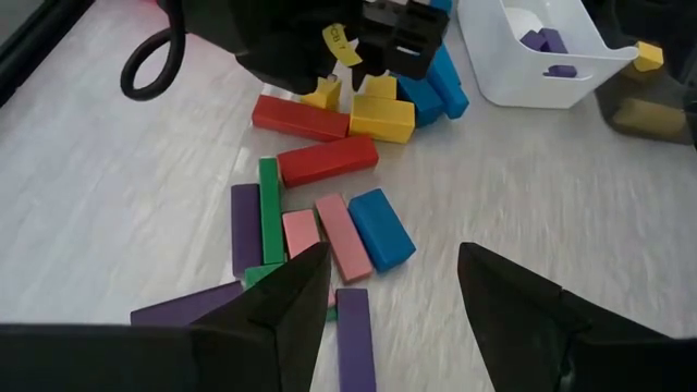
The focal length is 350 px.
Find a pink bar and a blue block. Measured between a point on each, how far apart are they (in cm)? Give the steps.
Pink bar: at (343, 235), depth: about 28.9 cm
Blue block: at (380, 228), depth: about 28.5 cm
Offset in the image plane: about 3.1 cm
Depth offset = 28.9 - 28.5 = 0.4 cm
Straight-line distance = sqrt(offset in the image plane^2 + depth offset^2) = sqrt(3.1^2 + 0.4^2) = 3.1 cm
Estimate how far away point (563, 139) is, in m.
0.394
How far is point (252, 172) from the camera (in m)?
0.319
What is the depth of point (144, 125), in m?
0.325
